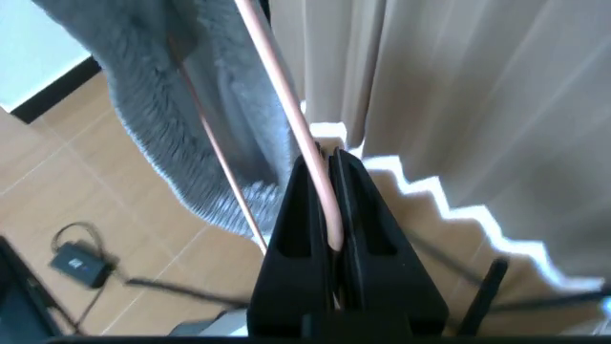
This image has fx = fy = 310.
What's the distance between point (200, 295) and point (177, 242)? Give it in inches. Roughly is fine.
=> Approximately 8 in.
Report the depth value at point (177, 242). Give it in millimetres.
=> The depth is 1125 mm.
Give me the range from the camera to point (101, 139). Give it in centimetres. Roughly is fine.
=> The camera is 133 cm from point (101, 139).
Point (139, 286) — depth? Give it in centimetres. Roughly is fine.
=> I'd estimate 108 cm.
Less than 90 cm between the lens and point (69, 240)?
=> no
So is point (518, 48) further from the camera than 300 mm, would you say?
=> yes
